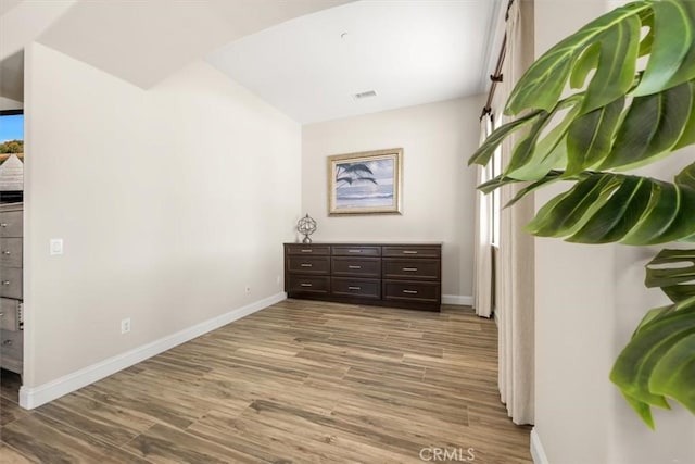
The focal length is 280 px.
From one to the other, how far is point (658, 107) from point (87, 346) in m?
2.89

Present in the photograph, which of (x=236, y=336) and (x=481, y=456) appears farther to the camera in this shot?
(x=236, y=336)

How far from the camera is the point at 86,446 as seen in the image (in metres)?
1.39

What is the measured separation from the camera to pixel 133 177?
2.24m

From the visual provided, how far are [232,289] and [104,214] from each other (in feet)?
4.88

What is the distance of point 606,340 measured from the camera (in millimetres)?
748

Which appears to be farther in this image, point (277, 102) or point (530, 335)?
point (277, 102)

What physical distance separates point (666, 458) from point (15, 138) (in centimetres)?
359

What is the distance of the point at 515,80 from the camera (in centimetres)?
152

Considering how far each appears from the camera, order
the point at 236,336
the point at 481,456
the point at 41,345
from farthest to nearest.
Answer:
the point at 236,336, the point at 41,345, the point at 481,456

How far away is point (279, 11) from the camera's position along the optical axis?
178cm

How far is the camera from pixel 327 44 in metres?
2.61

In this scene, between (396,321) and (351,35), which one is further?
(396,321)

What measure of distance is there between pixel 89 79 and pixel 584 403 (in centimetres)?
322

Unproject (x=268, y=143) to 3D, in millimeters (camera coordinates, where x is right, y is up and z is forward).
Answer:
(-1081, 1208, 3836)

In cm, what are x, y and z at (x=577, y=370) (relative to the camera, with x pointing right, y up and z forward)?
(76, -45, 92)

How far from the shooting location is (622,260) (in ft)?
2.31

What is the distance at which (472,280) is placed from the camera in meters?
3.70

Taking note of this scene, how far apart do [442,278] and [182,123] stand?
11.6 feet

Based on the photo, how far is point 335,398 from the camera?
5.74 ft

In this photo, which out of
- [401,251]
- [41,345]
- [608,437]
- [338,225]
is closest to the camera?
[608,437]

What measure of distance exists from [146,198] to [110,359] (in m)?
1.26

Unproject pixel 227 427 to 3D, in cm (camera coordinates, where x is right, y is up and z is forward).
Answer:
(-64, -105, 150)
